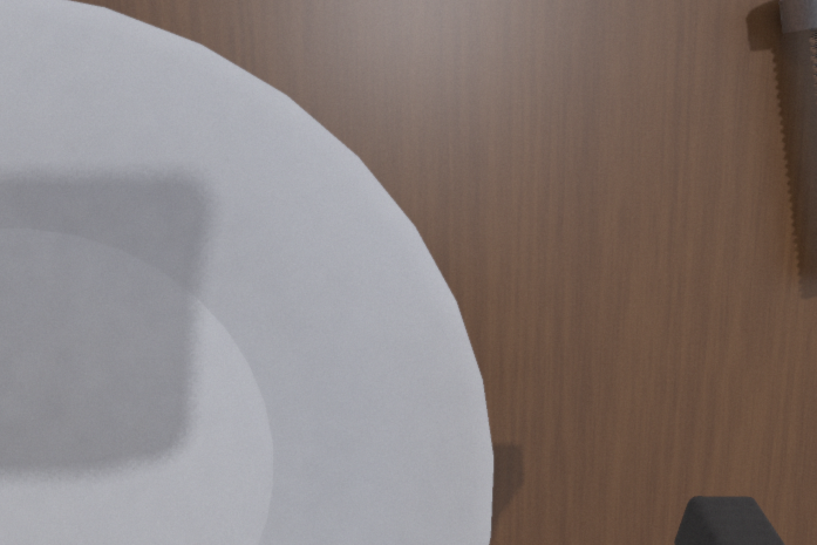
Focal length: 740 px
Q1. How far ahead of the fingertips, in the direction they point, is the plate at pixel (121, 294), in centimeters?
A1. 3.3 cm forward.

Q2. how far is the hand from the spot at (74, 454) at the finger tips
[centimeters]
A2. 4.3 cm, roughly.

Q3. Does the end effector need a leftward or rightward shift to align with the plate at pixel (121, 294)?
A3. Left for the plate at pixel (121, 294).

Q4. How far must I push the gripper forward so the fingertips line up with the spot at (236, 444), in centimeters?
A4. The spot at (236, 444): 2.7 cm.

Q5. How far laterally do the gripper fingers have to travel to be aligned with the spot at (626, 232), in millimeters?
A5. Should be 59 mm to the right.

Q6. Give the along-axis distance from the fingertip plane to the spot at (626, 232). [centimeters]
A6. Roughly 5.1 cm ahead of the tips.

